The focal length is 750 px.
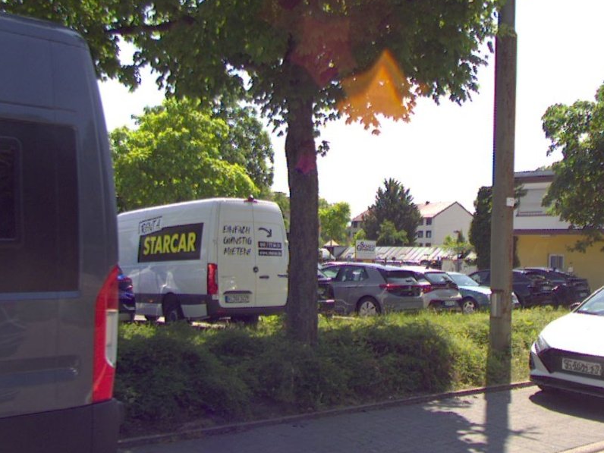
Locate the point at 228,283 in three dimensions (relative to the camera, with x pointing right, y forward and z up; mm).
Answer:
(-1398, 14231, -1054)

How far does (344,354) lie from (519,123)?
469 centimetres

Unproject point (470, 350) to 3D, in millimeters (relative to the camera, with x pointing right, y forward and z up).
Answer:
(2129, 9506, -1511)

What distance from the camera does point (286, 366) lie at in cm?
761

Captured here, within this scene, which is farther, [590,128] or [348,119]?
[590,128]

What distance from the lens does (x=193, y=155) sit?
36092 mm

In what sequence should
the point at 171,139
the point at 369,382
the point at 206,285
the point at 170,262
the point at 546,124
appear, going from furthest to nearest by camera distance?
1. the point at 171,139
2. the point at 546,124
3. the point at 170,262
4. the point at 206,285
5. the point at 369,382

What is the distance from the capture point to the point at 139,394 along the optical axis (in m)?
6.33

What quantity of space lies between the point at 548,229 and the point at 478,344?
120 ft

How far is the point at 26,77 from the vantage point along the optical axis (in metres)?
3.05

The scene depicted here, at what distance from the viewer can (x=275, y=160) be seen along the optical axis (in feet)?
161

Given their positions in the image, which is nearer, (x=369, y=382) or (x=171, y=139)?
(x=369, y=382)

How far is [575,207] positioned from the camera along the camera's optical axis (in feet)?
96.2

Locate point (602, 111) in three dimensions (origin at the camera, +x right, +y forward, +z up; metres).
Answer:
(10.46, 26.93, 3.80)

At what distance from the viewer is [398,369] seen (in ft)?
28.2

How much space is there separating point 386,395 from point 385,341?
4.21 feet

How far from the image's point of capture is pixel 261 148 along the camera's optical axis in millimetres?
48532

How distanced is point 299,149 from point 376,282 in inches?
420

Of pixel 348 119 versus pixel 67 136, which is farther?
pixel 348 119

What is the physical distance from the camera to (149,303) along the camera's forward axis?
15972 millimetres

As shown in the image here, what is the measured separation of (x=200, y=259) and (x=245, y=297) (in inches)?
43.3

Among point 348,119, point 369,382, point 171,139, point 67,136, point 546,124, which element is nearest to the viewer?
point 67,136

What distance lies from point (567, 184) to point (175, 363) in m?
23.2
